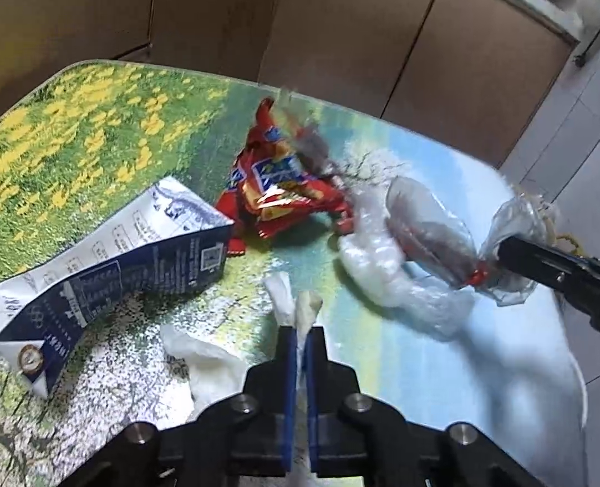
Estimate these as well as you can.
The additional distance from the camera to the surface at column 537, row 78, beyond the surface at column 41, row 82, is 460 mm.
The scene depth at the surface at column 335, row 16 is 863 mm.
Measured from the camera, the farther of the surface at column 497, row 27 and the surface at column 138, row 295 is the surface at column 497, row 27.
Measured in 3D, the distance from the surface at column 41, row 82 to the surface at column 497, row 27 is 1077 mm.
Straight-line distance, the surface at column 138, row 295 to the surface at column 66, row 319: 50 mm.
Measured from the camera, the surface at column 66, row 319 is 122 mm away.
